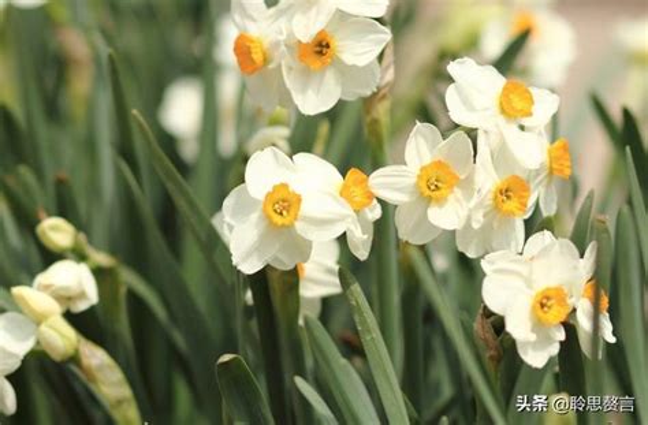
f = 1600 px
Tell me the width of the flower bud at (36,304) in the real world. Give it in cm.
about 0.9 cm

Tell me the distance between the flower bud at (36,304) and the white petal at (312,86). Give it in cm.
about 11.7 cm

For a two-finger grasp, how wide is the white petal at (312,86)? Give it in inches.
about 0.7 in

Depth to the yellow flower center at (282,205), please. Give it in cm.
about 48.6 cm

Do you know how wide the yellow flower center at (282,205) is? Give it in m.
about 0.013 m

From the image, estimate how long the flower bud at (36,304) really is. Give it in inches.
about 0.7 in

